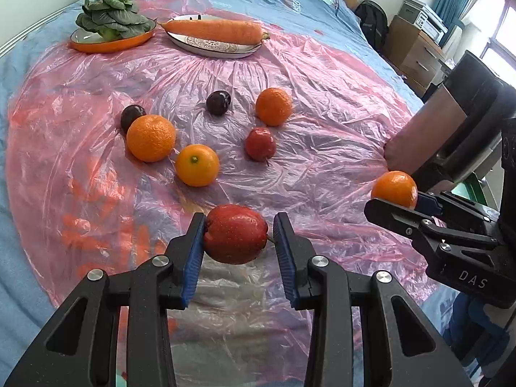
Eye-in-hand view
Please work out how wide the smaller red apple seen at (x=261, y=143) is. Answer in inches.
1.2
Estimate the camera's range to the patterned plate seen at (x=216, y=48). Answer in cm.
34.2
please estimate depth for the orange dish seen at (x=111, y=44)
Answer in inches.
10.8
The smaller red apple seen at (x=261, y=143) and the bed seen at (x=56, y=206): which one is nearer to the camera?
bed
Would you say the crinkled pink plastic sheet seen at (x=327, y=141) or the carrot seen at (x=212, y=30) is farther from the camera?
carrot
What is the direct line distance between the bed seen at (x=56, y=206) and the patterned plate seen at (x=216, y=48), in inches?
13.0
